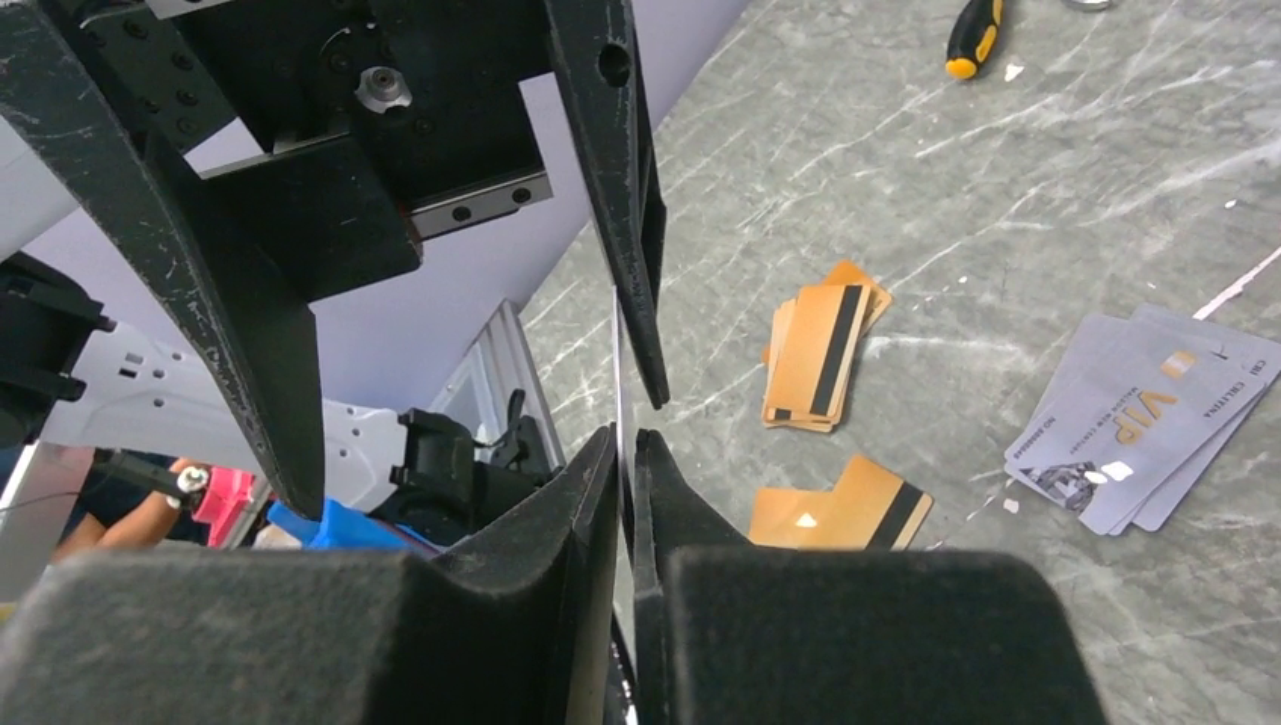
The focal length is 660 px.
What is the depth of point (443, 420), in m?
0.518
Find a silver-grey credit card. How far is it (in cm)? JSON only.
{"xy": [1159, 391], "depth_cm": 27.7}
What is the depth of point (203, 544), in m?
1.418
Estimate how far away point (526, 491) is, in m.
0.566
